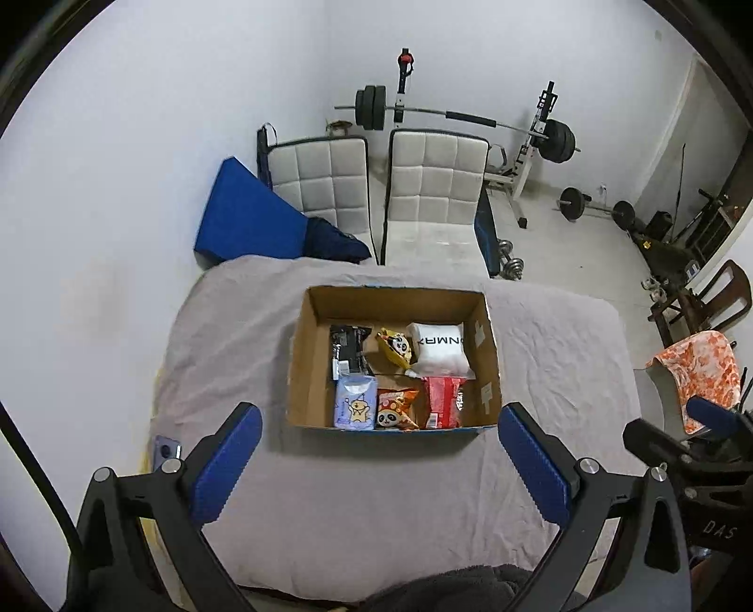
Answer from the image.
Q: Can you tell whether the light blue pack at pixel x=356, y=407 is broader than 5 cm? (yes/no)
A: Yes.
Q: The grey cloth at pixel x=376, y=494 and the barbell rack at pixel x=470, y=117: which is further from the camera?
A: The barbell rack.
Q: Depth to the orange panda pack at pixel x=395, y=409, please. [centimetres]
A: 45.7 cm.
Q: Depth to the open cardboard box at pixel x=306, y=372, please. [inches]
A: 20.0 in.
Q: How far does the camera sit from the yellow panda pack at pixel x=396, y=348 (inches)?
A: 20.5 in.
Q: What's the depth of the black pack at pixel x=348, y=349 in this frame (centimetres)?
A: 54.4 cm.
